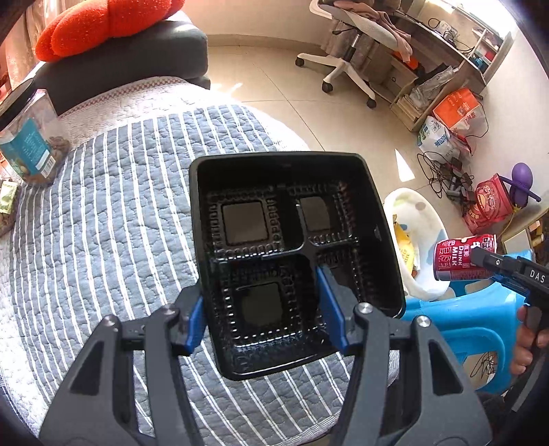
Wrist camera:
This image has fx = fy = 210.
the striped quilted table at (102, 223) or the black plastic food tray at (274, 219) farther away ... striped quilted table
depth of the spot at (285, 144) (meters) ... 0.317
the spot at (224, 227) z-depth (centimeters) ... 12.2
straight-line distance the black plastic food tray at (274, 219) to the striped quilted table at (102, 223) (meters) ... 0.222
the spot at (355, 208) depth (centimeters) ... 13.5
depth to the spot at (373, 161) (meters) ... 0.805
